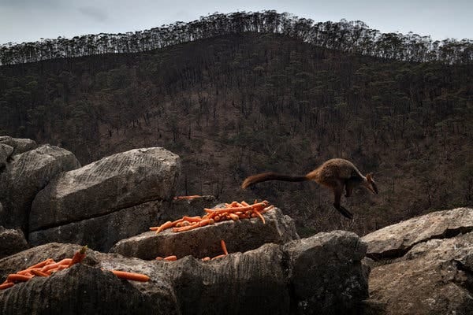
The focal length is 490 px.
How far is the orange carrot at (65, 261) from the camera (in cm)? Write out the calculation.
Endpoints: (58, 262), (71, 262)
Actual span ≈ 14.8 cm
Span in pixels = 71 − 58 = 13 px
Depth = focal length × actual span ÷ span in pixels = 490 × 14.8 ÷ 13 = 557.8 cm
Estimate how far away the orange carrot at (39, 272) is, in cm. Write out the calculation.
Endpoints: (31, 273), (49, 273)
Actual span ≈ 18.0 cm
Span in pixels = 49 − 31 = 18 px
Depth = focal length × actual span ÷ span in pixels = 490 × 18.0 ÷ 18 = 490.0 cm
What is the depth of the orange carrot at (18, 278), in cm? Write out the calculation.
Endpoints: (7, 277), (33, 277)
Actual span ≈ 26.8 cm
Span in pixels = 33 − 7 = 26 px
Depth = focal length × actual span ÷ span in pixels = 490 × 26.8 ÷ 26 = 505.1 cm
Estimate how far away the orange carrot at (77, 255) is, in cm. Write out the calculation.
Endpoints: (86, 246), (69, 266)
Actual span ≈ 26.9 cm
Span in pixels = √((86 − 69)² + (266 − 246)²) = 26 px
Depth = focal length × actual span ÷ span in pixels = 490 × 26.9 ÷ 26 = 507.0 cm
